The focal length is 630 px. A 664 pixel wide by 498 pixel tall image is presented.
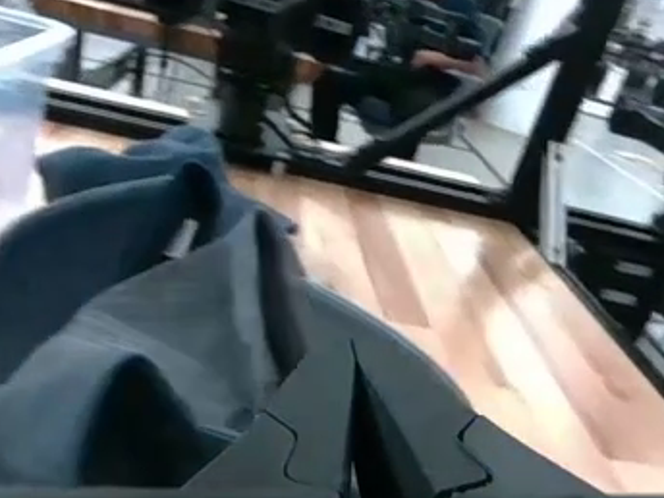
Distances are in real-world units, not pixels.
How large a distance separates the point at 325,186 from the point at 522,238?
0.829ft

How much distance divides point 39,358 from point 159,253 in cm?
11.9

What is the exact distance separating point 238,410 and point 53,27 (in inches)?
12.62

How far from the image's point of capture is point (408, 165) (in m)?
0.832

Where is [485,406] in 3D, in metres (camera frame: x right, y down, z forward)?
(0.104, 0.108, 0.432)

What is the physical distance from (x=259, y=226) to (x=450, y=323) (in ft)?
0.819

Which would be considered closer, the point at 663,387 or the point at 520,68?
the point at 663,387

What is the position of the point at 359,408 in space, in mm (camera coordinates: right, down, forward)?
(4, 22, 85)

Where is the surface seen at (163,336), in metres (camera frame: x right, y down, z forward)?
(-0.092, 0.048, 0.336)

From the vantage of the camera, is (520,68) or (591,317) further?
(520,68)

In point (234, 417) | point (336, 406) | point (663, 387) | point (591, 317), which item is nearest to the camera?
point (336, 406)

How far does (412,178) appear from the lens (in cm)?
83.3

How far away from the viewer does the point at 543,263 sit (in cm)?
72.7

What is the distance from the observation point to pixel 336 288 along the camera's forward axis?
0.530m

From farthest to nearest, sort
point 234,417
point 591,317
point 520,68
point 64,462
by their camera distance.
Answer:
1. point 520,68
2. point 591,317
3. point 234,417
4. point 64,462

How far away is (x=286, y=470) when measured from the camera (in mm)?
61

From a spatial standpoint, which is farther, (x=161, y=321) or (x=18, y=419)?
(x=161, y=321)

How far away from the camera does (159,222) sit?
39.8cm

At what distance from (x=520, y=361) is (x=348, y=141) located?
45.8 centimetres

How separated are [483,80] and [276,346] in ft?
1.783

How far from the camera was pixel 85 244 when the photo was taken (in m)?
0.359

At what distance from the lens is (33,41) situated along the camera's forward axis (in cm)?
37.9

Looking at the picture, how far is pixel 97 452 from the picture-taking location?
0.173 meters
